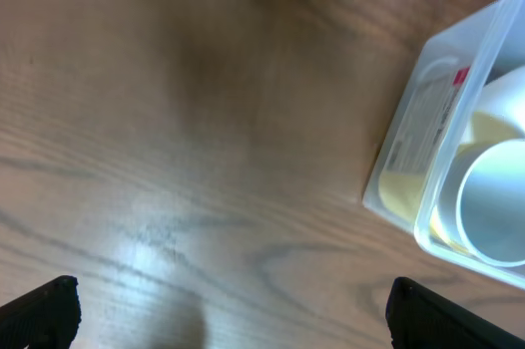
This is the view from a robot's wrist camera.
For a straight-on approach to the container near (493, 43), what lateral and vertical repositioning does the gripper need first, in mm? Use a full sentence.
Before approaching the container near (493, 43), the arm must first move 159 millimeters right and 62 millimeters up.
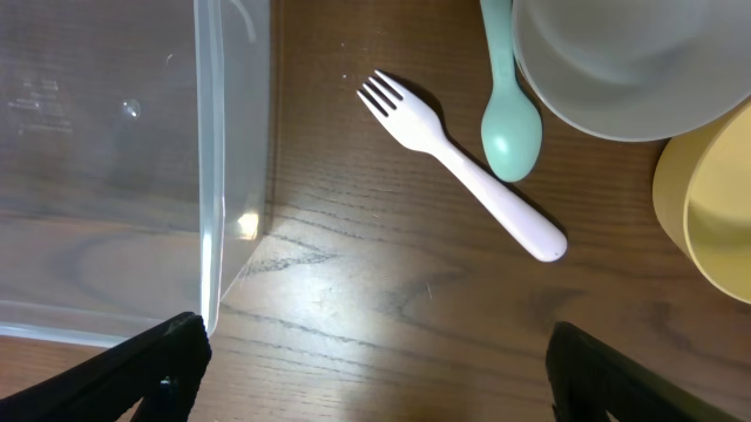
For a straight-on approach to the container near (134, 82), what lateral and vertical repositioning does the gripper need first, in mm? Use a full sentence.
Before approaching the container near (134, 82), the arm must first move 145 millimeters left and 46 millimeters up.
